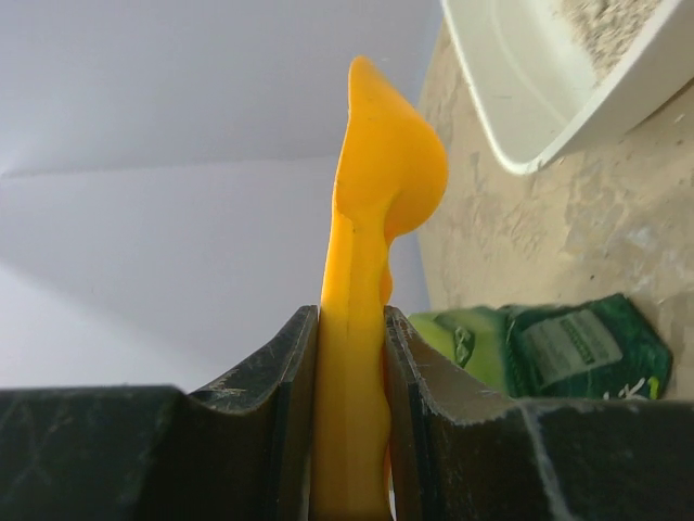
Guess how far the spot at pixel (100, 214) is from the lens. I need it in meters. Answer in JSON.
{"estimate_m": 0.92}
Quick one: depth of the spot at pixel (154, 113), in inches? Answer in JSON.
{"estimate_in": 32}
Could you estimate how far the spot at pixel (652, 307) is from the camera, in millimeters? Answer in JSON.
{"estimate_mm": 297}
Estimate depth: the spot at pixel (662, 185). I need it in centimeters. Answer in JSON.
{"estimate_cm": 28}
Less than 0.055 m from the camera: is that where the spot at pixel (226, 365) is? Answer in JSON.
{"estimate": false}
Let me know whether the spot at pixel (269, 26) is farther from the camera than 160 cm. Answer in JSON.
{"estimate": false}
